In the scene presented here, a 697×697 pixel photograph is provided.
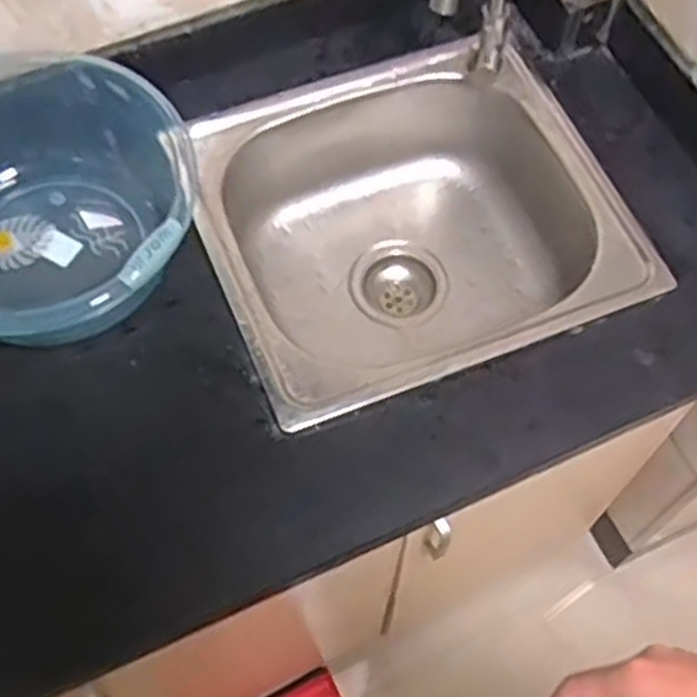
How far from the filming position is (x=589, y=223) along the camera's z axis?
0.915 metres

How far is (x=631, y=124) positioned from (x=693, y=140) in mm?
69

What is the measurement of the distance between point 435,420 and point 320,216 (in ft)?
1.183

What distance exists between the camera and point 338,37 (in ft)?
3.349

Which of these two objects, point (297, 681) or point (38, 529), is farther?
point (297, 681)

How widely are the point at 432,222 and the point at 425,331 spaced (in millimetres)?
140

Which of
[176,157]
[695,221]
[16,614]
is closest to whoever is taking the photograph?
[16,614]

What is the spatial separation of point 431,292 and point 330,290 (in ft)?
0.388

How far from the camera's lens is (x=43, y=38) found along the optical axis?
86.2 centimetres

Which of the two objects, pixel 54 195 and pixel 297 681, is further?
pixel 297 681

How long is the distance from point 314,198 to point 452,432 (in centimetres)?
39.1

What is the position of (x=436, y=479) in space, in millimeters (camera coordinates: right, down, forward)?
(77, 116, 779)

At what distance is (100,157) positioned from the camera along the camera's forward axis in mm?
862

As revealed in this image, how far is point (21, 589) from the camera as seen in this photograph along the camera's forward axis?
2.465ft

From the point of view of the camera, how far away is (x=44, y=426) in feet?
2.600

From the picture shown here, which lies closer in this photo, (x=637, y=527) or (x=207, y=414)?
(x=207, y=414)

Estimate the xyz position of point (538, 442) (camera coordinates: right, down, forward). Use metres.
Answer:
(0.170, 0.085, 0.793)

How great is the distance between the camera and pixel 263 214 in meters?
1.050

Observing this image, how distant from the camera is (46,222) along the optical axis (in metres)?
0.874

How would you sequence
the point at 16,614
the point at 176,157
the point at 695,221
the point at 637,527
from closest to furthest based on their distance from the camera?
1. the point at 16,614
2. the point at 176,157
3. the point at 695,221
4. the point at 637,527

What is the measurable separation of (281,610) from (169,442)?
0.738 m

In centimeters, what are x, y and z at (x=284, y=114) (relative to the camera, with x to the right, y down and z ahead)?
(-7.0, -25.0, 98.5)

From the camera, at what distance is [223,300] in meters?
0.840
